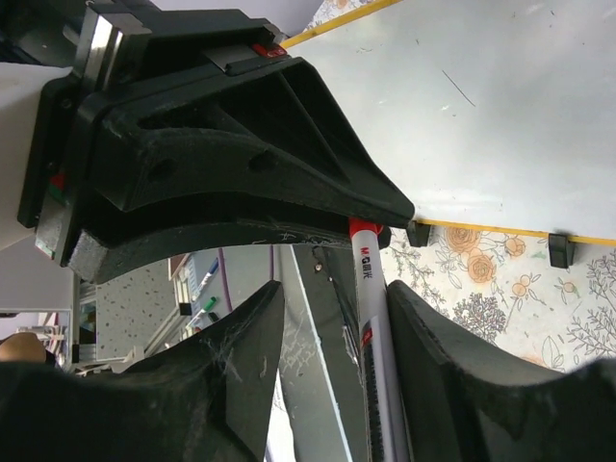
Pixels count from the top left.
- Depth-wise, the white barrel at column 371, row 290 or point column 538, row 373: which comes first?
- point column 538, row 373
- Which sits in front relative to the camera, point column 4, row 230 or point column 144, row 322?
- point column 4, row 230
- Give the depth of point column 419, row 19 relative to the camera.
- 26.3 cm
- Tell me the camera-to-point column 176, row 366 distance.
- 7.3 cm
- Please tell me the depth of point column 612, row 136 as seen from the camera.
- 23.0 cm
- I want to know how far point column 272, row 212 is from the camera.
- 15.5 cm
